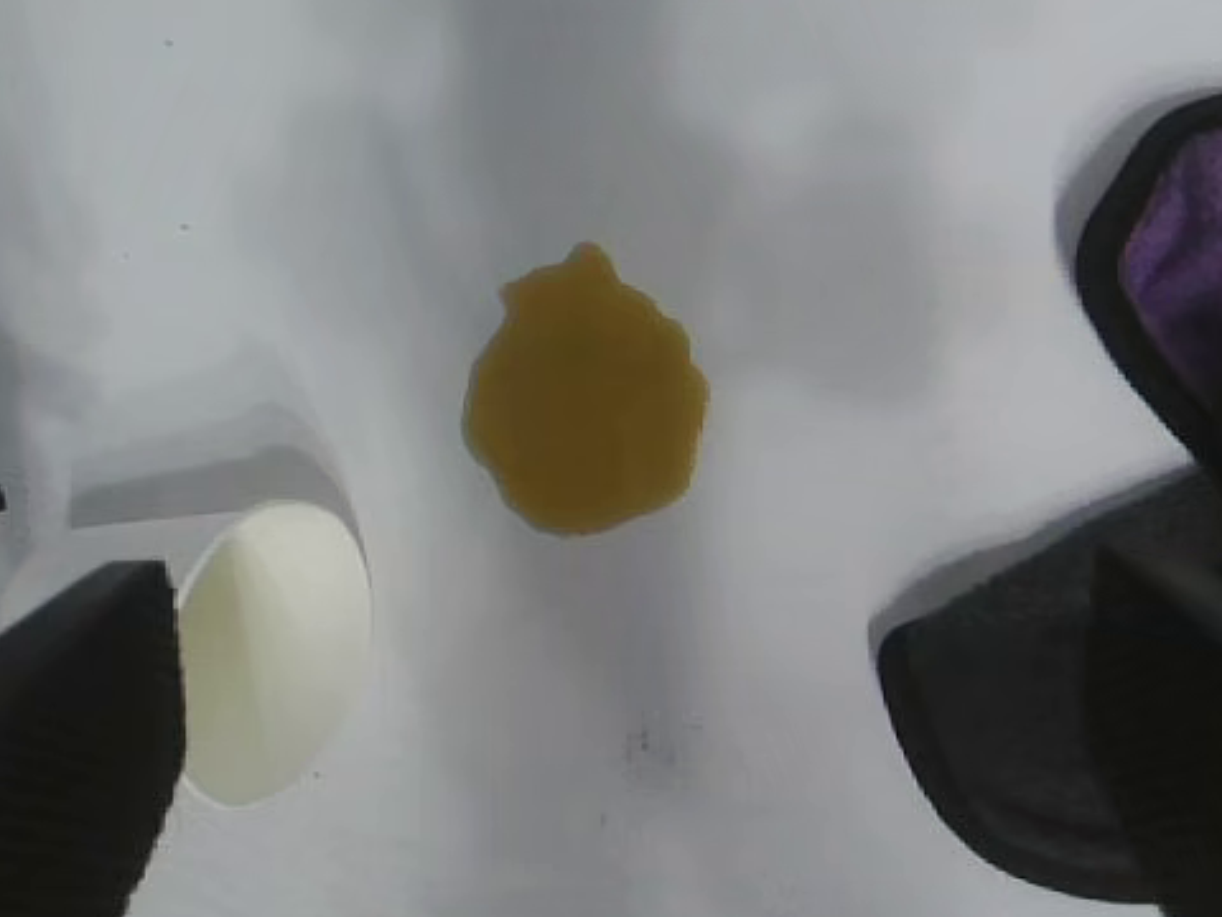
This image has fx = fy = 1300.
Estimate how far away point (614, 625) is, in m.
0.315
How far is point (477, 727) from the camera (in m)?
0.331
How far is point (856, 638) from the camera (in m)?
0.290
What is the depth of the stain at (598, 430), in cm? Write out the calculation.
Physical size ≈ 6.6 cm
Endpoints: (520, 279), (643, 516)
Size in the image = √((643 - 520)² + (516 - 279)²) = 267 px
Depth = focal length × physical size / size in the image = 1300 × 6.6 / 267 = 32.1 cm
